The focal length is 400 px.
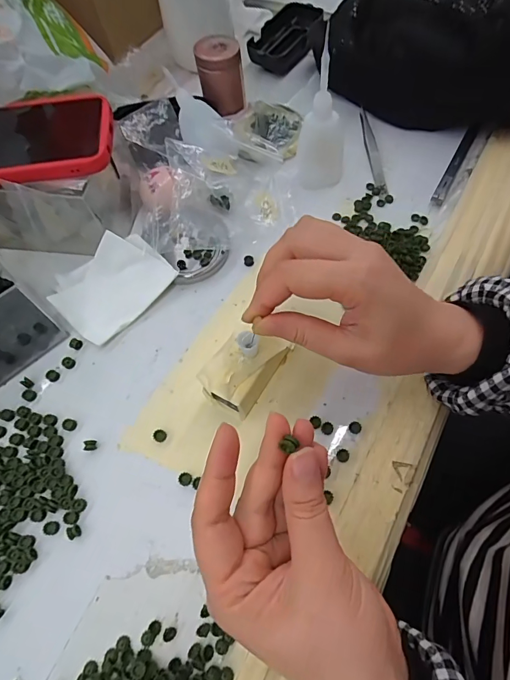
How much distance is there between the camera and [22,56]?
374 mm

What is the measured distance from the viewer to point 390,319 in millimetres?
209

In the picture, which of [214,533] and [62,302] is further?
[62,302]

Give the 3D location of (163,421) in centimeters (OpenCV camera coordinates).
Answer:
(-6.7, 6.1, 29.9)

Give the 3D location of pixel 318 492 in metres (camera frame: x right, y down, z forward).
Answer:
(0.030, 0.070, 0.177)

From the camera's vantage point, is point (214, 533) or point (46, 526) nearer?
point (214, 533)

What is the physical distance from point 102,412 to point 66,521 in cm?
7.6

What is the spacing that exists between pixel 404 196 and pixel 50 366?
348 mm

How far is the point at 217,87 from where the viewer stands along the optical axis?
0.422m

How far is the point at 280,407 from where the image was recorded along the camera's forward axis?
0.302 m

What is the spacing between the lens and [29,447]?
0.978 ft

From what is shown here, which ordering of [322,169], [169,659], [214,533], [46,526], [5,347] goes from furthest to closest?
[322,169]
[5,347]
[46,526]
[169,659]
[214,533]

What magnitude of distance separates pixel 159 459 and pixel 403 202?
0.315m

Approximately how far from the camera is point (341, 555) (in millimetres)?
168

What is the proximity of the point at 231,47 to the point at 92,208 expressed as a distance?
0.219 metres

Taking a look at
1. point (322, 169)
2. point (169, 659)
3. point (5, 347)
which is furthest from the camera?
point (322, 169)

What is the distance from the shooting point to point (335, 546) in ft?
0.555

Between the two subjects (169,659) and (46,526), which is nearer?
(169,659)

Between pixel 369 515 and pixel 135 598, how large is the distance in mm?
157

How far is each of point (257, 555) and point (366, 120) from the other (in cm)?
42.9

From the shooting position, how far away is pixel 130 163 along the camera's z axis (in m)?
0.393

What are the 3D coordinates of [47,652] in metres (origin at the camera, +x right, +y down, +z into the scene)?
(-0.123, 0.187, 0.241)

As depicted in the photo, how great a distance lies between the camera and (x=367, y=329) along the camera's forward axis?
21.9cm
